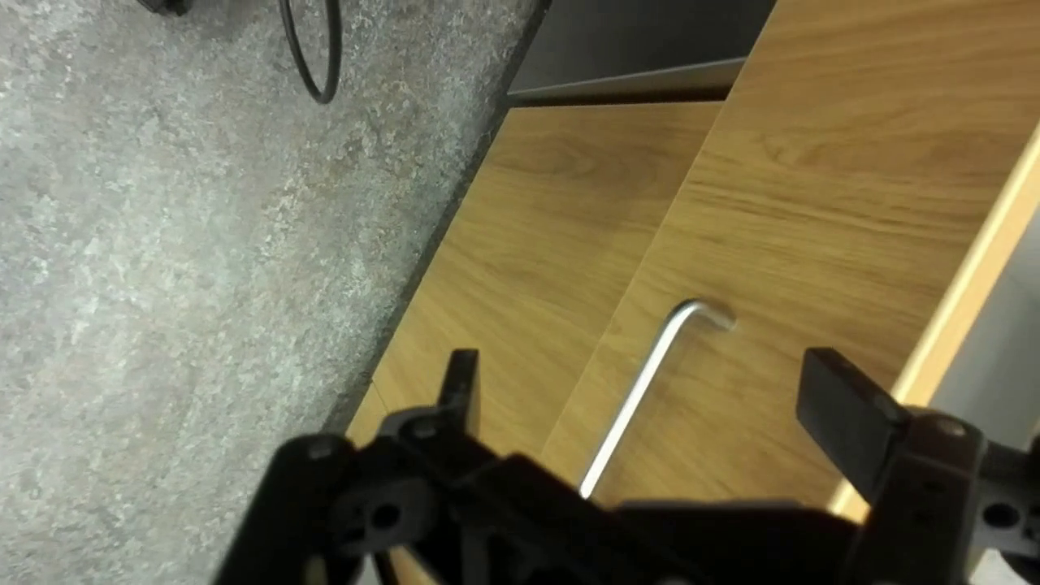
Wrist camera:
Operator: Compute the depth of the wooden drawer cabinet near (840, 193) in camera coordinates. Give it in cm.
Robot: 23.8 centimetres.
